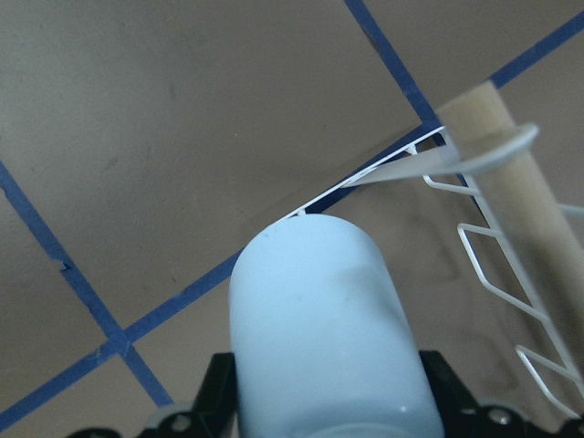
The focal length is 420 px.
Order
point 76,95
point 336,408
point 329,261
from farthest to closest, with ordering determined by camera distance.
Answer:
point 76,95
point 329,261
point 336,408

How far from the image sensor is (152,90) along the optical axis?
0.837 feet

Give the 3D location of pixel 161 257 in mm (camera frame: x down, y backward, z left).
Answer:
(25, -258, 83)

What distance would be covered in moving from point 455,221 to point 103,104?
228mm

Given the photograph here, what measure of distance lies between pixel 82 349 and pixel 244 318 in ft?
0.53

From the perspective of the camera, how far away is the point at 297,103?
260 mm

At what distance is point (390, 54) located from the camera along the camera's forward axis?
0.864 ft

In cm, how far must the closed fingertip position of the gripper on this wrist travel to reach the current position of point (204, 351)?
12.4

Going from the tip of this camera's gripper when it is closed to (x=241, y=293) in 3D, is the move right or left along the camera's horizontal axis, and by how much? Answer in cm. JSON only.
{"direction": "left", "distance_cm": 3.2}

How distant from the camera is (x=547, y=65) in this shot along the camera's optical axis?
0.884 feet

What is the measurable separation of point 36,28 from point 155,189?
0.12 meters

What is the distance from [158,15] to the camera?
25.4cm

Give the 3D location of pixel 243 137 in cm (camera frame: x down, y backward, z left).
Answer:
(-4.8, -25.9, 3.3)

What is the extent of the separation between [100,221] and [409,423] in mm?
212

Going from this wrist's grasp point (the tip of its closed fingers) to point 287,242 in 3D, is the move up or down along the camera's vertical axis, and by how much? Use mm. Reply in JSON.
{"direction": "up", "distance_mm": 50}

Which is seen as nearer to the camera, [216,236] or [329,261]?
[329,261]

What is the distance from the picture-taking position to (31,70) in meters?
0.25

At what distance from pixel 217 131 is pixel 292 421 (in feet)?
0.61

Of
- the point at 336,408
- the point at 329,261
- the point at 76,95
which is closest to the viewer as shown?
the point at 336,408

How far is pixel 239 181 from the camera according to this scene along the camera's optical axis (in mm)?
259

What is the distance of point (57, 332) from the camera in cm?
25.5

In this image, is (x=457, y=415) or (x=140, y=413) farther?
(x=140, y=413)

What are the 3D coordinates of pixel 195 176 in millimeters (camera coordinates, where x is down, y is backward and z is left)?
(-24, -258, 62)

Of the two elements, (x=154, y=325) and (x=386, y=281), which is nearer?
(x=386, y=281)

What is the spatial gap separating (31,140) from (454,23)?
27.0 cm

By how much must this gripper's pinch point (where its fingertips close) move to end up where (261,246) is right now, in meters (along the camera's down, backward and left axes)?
(-0.048, -0.004, 0.025)

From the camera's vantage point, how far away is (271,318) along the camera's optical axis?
13.8 centimetres
